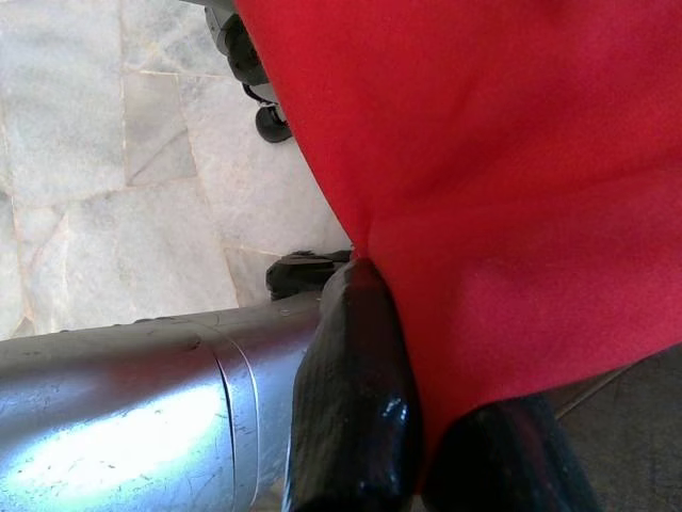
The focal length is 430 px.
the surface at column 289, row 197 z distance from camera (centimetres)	69
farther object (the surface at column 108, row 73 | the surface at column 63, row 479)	surface at column 108, row 73
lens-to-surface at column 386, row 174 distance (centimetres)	9
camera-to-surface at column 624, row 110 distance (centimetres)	7
